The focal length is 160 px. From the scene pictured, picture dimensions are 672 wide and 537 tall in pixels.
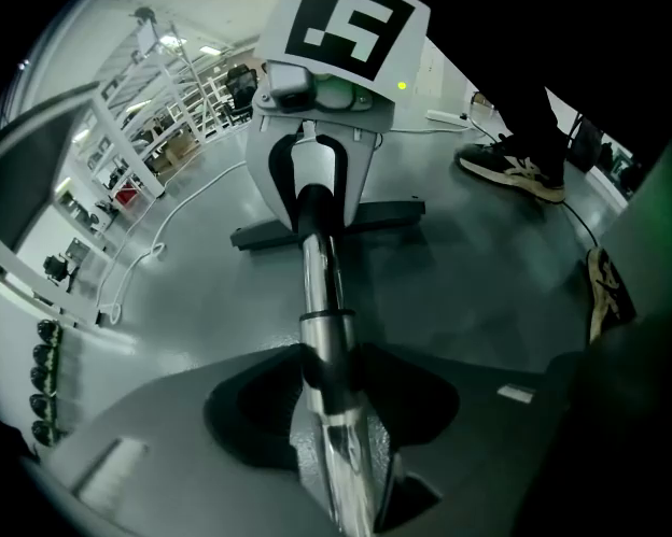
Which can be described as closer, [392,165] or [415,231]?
[415,231]

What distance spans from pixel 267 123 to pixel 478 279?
0.269 m

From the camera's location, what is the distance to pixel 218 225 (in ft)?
0.918

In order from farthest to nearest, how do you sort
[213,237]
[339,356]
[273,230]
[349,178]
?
[213,237] > [273,230] > [349,178] > [339,356]

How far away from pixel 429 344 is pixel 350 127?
20.6 cm

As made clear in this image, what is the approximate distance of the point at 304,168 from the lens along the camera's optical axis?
335mm

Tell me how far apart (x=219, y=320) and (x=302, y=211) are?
174mm

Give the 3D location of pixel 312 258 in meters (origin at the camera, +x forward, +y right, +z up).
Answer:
(0.120, -0.017, 0.007)

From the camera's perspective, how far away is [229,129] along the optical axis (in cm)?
106.9

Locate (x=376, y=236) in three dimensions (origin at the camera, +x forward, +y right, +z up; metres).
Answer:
(0.212, 0.054, 0.043)

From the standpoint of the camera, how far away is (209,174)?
458 mm

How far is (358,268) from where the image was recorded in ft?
0.629

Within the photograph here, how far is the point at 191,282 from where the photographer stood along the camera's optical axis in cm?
21.7

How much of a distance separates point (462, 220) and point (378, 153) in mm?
251

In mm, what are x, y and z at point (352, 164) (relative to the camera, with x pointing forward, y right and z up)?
(120, 14, 86)

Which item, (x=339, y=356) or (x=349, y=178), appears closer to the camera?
(x=339, y=356)

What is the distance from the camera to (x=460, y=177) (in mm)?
262

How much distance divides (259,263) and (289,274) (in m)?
0.054

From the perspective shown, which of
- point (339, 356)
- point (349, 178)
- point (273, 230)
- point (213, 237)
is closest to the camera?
point (339, 356)

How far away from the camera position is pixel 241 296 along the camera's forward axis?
0.630 ft

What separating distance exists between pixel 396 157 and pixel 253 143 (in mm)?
332

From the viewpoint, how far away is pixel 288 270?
0.666ft

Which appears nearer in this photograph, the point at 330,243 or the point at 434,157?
the point at 330,243
